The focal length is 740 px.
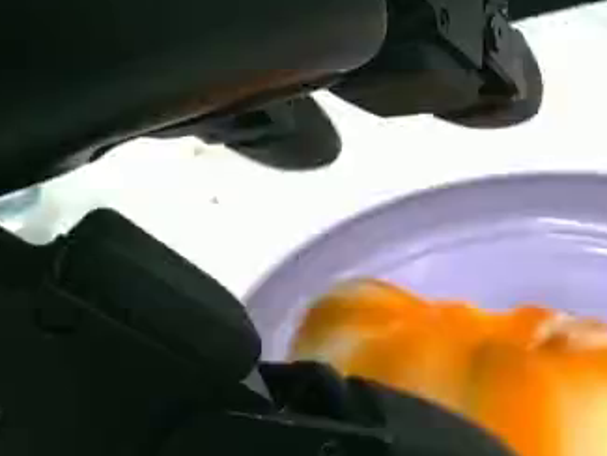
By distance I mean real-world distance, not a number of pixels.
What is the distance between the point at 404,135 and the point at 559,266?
0.16 metres

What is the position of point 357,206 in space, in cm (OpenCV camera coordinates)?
(2.7, -1.0, 35.6)

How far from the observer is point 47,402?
0.09m

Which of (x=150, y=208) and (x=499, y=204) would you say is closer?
(x=499, y=204)

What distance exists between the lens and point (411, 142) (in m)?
0.40

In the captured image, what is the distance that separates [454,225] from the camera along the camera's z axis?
28.3cm

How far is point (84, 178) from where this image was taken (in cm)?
44.6

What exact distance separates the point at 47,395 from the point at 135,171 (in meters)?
0.36

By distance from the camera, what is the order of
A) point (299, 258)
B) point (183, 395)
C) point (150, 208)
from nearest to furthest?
1. point (183, 395)
2. point (299, 258)
3. point (150, 208)

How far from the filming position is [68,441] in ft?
0.31

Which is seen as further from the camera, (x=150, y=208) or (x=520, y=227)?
(x=150, y=208)

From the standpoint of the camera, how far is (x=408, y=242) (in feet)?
0.92

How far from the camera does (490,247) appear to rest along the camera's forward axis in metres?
0.28

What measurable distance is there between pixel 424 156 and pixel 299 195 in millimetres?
69

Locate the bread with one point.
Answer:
(538,445)

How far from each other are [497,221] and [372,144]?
13.8 cm

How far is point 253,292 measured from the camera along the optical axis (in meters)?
0.25

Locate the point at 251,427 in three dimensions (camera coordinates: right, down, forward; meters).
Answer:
(-0.007, 0.026, 0.098)
